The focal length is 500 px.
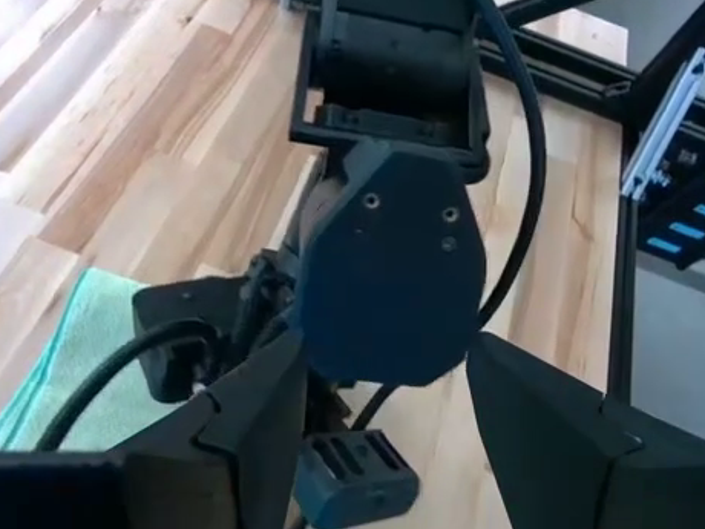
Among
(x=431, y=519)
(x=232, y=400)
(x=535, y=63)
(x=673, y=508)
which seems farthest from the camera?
(x=535, y=63)

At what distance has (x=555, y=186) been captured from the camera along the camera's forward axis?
519 millimetres

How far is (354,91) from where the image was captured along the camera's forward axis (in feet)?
0.653

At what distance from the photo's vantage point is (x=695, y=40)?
48.0 cm

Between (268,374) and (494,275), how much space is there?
40.2cm

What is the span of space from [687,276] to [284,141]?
1669 mm

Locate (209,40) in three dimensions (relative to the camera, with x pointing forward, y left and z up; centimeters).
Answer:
(52.0, 15.0, 23.5)

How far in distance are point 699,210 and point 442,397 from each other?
0.480 metres

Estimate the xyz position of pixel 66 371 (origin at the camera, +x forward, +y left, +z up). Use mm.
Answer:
(352, 205, -77)

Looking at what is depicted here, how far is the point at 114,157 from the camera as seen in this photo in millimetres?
437

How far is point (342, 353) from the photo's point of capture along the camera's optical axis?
0.155 m

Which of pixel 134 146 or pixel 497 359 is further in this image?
pixel 134 146

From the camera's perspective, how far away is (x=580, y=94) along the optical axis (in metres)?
0.570

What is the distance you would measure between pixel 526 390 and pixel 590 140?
1.845ft

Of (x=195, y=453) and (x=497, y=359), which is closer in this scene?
(x=195, y=453)

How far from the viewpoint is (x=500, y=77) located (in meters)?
0.579

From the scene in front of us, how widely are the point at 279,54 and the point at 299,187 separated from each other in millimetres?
172

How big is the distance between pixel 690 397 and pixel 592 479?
1719 mm

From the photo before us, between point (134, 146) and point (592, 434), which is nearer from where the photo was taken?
point (592, 434)

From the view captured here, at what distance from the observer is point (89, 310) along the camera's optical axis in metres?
0.374

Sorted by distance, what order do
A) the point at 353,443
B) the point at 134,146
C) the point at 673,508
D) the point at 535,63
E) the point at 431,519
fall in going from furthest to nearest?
the point at 535,63, the point at 134,146, the point at 431,519, the point at 353,443, the point at 673,508

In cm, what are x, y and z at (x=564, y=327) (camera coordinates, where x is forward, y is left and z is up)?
(44.5, -19.1, -5.7)

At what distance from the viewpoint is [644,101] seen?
0.549m
